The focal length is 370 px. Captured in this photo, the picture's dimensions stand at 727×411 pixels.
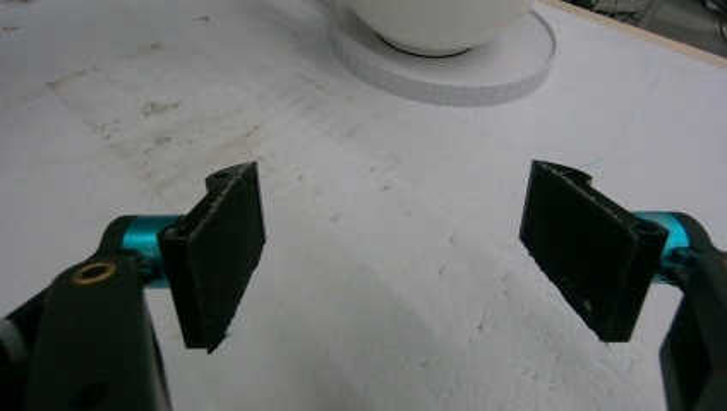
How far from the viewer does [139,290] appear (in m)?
0.063

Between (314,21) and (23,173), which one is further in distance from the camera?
(314,21)

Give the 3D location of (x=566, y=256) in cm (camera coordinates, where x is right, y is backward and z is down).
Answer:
(5.1, -9.3, 1.3)

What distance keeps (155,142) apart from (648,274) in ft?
0.720

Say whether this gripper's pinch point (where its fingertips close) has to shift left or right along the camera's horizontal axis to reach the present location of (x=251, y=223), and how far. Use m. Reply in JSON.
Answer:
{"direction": "left", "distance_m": 0.040}

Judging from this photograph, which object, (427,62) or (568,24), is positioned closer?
(427,62)

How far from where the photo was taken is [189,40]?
0.897 feet

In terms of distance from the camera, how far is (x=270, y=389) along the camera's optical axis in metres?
0.129

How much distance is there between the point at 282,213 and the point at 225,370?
7.2cm

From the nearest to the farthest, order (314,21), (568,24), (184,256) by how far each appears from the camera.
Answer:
(184,256)
(314,21)
(568,24)

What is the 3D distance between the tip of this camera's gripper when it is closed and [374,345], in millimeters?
55

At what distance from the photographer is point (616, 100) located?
0.252m

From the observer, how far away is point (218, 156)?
199mm

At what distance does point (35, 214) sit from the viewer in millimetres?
170

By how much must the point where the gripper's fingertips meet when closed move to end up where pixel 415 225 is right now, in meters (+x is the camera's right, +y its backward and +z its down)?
(0.016, -0.064, 0.003)

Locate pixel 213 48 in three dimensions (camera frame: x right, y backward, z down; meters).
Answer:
(-0.107, -0.267, -0.113)

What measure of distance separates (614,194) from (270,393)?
193 mm

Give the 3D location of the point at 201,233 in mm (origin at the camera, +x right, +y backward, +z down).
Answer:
(-33, -75, 6)

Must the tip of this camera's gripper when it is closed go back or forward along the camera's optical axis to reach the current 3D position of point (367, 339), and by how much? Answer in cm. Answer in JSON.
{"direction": "forward", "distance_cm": 2.9}

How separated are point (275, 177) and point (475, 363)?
0.412ft

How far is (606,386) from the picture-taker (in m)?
0.135

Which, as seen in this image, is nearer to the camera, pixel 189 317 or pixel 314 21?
pixel 189 317

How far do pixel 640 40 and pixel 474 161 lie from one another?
228mm

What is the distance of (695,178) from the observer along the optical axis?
207 millimetres

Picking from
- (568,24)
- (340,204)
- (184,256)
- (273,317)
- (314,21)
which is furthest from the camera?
(568,24)

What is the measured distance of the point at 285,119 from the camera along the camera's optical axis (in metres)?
0.221
